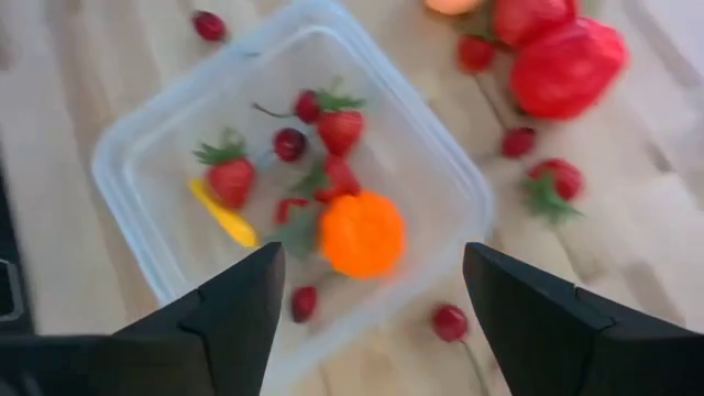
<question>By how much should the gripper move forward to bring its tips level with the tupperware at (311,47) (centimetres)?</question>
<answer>roughly 20.4 cm</answer>
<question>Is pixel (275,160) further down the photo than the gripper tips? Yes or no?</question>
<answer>no</answer>
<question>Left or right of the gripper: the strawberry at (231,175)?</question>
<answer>left</answer>
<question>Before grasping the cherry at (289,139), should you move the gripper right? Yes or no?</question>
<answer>no</answer>
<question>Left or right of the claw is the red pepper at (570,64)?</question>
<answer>right</answer>
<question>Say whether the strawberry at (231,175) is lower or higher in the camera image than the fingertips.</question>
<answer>higher</answer>
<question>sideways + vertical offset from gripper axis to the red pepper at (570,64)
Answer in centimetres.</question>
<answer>right: 11.6 cm and up: 5.6 cm</answer>
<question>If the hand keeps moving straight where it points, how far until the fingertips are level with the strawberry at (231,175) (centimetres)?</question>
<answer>roughly 12.6 cm</answer>
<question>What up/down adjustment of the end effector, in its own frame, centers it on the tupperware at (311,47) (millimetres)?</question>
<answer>up: 67 mm</answer>
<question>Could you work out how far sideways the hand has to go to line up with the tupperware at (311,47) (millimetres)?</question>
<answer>left: 41 mm</answer>
